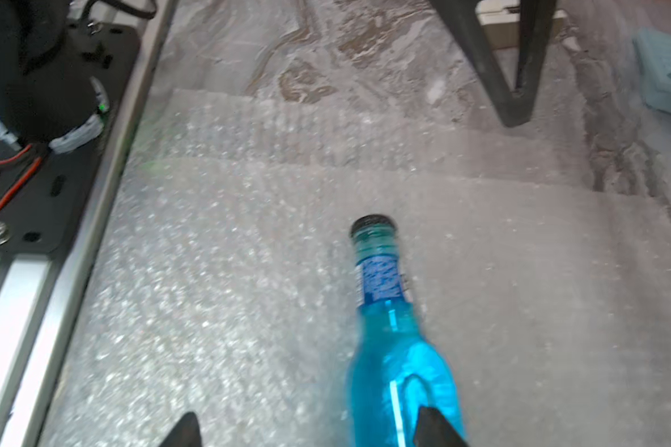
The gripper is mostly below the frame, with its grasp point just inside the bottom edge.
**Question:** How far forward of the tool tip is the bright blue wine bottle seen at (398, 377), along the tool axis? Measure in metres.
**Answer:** It's 0.063 m.

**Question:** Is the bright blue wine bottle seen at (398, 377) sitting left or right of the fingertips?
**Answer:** Right, no doubt.

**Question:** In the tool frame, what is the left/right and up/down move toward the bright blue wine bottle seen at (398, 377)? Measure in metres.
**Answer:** Move the gripper 0.037 m right and 0.052 m down.

